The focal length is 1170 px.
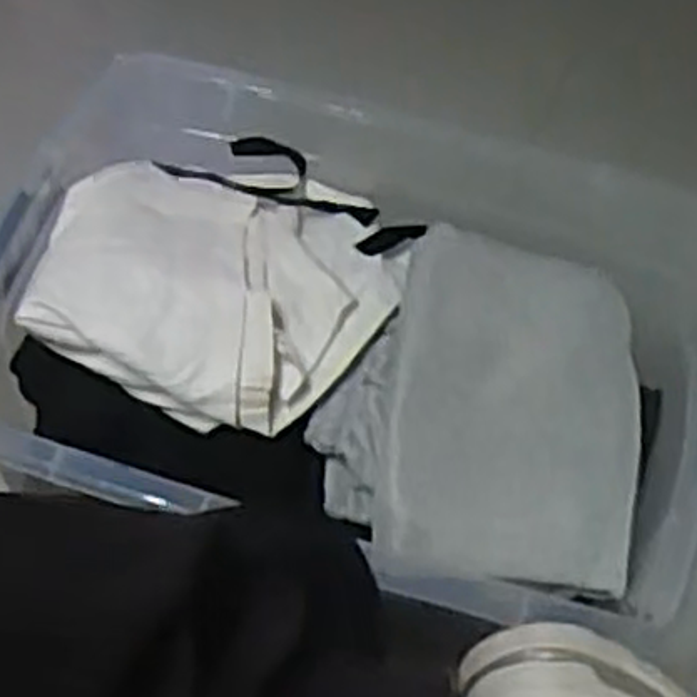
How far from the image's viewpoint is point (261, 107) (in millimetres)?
1009

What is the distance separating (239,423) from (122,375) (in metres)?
0.095

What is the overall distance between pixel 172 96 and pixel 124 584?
64.1 cm

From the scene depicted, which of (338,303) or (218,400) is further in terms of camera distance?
(338,303)

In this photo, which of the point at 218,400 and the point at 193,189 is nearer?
the point at 218,400

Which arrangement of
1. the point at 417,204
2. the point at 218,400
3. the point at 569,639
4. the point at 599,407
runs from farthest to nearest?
the point at 417,204
the point at 599,407
the point at 218,400
the point at 569,639

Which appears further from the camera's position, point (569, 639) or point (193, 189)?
point (193, 189)

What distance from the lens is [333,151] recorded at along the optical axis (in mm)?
1029

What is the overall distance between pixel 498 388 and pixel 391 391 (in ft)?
0.275

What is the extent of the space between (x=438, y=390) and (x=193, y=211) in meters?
0.246

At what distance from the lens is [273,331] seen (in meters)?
0.875

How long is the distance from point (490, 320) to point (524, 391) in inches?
2.49

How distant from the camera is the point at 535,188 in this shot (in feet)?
3.377

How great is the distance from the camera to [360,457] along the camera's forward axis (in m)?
0.936

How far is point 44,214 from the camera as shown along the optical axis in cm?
94.3

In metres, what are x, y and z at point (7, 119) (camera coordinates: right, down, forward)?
(-0.618, -0.417, 2.050)

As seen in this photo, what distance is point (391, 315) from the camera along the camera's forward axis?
3.121ft

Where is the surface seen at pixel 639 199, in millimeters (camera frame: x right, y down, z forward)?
(248, -129, 1030)

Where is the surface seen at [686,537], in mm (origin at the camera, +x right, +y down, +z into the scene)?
(241, 135, 883)

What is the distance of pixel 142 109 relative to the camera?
3.334 feet

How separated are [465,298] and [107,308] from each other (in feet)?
0.970

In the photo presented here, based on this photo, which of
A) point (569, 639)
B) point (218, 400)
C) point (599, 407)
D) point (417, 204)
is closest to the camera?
point (569, 639)

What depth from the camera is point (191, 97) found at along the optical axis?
39.69 inches
